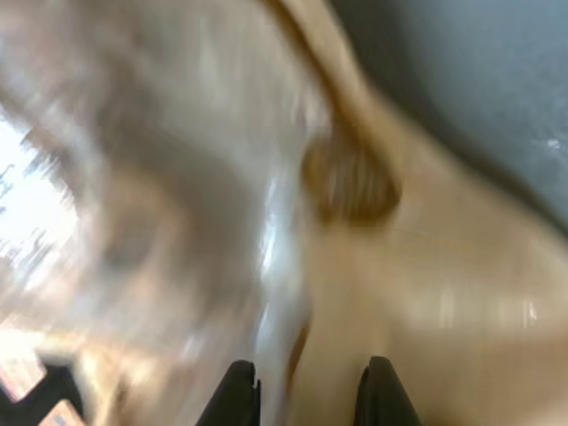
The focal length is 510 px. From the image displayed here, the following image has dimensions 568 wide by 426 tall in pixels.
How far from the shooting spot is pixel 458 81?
111 millimetres

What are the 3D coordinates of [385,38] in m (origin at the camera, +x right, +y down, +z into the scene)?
(0.022, -0.038, 0.112)

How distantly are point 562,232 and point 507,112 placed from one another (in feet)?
0.10

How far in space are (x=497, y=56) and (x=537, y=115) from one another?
1.6cm

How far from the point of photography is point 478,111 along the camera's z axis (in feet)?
0.37

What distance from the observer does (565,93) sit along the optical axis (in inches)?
4.20

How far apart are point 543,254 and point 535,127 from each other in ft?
0.10

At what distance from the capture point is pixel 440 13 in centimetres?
10.7

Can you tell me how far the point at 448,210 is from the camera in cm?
11.7

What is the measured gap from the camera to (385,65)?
114 mm

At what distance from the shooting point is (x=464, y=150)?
4.58 inches

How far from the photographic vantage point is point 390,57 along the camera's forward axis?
11.3cm

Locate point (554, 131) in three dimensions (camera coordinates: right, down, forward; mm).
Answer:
(58, -17, 110)

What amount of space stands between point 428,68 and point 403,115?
0.01m

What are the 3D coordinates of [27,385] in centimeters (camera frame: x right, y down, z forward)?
(-7.8, 5.3, 15.5)

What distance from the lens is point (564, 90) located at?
0.11 metres
